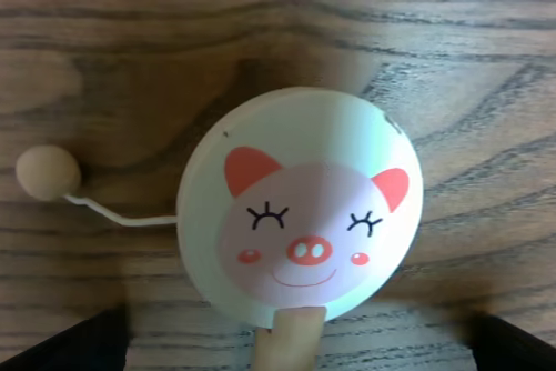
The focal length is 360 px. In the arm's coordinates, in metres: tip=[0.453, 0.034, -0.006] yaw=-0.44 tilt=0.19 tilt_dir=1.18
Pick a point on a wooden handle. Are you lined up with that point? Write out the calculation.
Wooden handle: pixel (283, 361)
Going straight down, the gripper lands at: (299, 328)
Offset right in the picture ≈ -0.003 m
Offset up in the picture ≈ 0.002 m
Picture right, in the arm's axes = (cos(yaw), sin(yaw)) = (cos(-0.44), sin(-0.44)) = (0.905, -0.426)
Picture up, in the arm's axes = (-sin(yaw), cos(yaw)) = (0.426, 0.905)
Move = offset right * picture right + offset up * picture up = -0.003 * (0.905, -0.426) + 0.002 * (0.426, 0.905) = (-0.002, 0.003) m
Goal = tip + move = (0.453, 0.034) + (-0.002, 0.003) = (0.451, 0.037) m
Distance to move = sqrt((-0.002)^2 + 0.003^2) = 0.004 m
Lined up (within 0.02 m)? 0.004 < 0.02, so yes
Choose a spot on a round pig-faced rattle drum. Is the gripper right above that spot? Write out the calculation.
Round pig-faced rattle drum: pixel (302, 206)
Going straight down, the gripper lands at: (299, 328)
Offset right in the picture ≈ 0.000 m
Offset up in the picture ≈ 0.039 m
Picture right, in the arm's axes = (cos(yaw), sin(yaw)) = (cos(-0.44), sin(-0.44)) = (0.905, -0.426)
Picture up, in the arm's axes = (-sin(yaw), cos(yaw)) = (0.426, 0.905)
Move = offset right * picture right + offset up * picture up = 0.000 * (0.905, -0.426) + 0.039 * (0.426, 0.905) = (0.017, 0.035) m
Goal = tip + move = (0.453, 0.034) + (0.017, 0.035) = (0.470, 0.069) m
Distance to move = sqrt(0.017^2 + 0.035^2) = 0.039 m
Lined up (within 0.02 m)? 0.039 >= 0.02, so no
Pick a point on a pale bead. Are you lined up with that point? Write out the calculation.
Pale bead: pixel (47, 173)
Going straight down, the gripper lands at: (299, 328)
Offset right in the picture ≈ -0.058 m
Offset up in the picture ≈ 0.043 m
Picture right, in the arm's axes = (cos(yaw), sin(yaw)) = (cos(-0.44), sin(-0.44)) = (0.905, -0.426)
Picture up, in the arm's axes = (-sin(yaw), cos(yaw)) = (0.426, 0.905)
Move = offset right * picture right + offset up * picture up = -0.058 * (0.905, -0.426) + 0.043 * (0.426, 0.905) = (-0.034, 0.064) m
Goal = tip + move = (0.453, 0.034) + (-0.034, 0.064) = (0.419, 0.098) m
Distance to move = sqrt((-0.034)^2 + 0.064^2) = 0.072 m
Lined up (within 0.02 m)? 0.072 >= 0.02, so no
